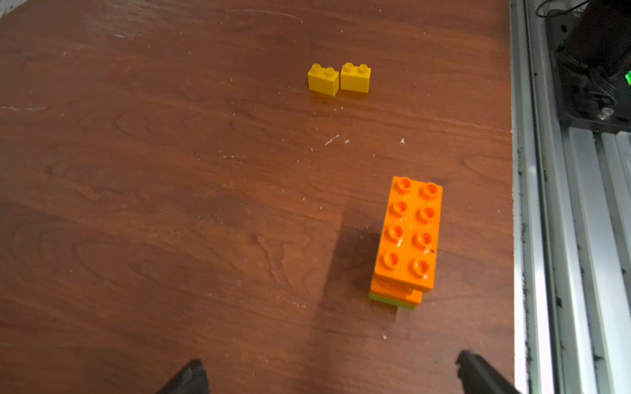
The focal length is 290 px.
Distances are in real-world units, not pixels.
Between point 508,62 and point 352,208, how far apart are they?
265 millimetres

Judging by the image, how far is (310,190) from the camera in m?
0.264

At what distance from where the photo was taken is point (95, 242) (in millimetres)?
258

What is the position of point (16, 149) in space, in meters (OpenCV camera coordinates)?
(-0.304, -0.046, 0.323)

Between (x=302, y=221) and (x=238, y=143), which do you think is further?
(x=238, y=143)

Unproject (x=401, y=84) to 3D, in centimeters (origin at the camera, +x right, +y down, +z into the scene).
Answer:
(9.8, -11.8, 32.2)

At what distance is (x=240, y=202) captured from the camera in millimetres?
264

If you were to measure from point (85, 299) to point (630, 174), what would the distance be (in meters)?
0.473

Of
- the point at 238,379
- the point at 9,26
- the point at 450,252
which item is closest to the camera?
the point at 238,379

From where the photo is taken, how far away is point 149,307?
0.741 ft

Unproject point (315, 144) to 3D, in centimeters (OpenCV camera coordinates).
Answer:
(0.1, -4.8, 28.9)

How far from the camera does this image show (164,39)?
40.2 centimetres

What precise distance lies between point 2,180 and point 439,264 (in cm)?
40.8

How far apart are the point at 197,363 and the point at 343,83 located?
0.942 ft

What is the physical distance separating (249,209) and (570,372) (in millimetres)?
257

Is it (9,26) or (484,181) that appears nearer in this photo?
(484,181)

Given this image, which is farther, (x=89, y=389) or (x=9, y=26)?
(x=9, y=26)

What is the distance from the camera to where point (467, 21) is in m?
0.375

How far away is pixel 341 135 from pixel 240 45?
19.3 cm

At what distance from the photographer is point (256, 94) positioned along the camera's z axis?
33.2 cm

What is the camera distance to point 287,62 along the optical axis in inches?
14.03

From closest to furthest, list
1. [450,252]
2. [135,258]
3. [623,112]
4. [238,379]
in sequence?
[238,379] < [450,252] < [135,258] < [623,112]

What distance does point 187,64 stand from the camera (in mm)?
370
